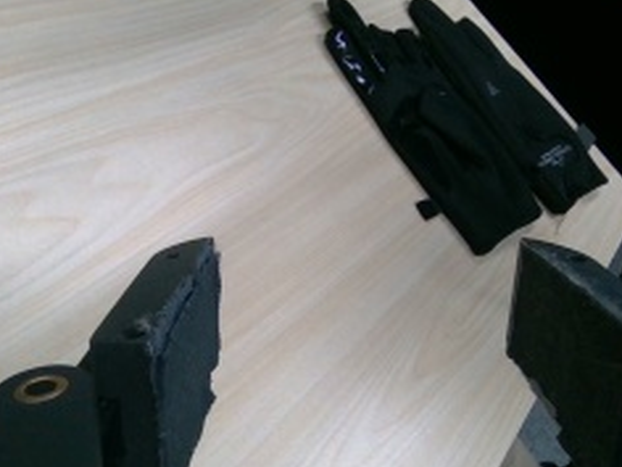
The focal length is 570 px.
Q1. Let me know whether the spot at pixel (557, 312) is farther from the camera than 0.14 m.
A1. No

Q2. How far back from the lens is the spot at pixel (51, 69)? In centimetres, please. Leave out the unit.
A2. 29

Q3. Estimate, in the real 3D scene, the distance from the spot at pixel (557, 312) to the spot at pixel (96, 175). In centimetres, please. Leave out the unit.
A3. 24

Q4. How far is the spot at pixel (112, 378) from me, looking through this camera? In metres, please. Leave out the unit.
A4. 0.06

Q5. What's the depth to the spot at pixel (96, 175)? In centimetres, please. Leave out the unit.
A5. 28

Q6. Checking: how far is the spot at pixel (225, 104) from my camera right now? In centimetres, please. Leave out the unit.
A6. 34

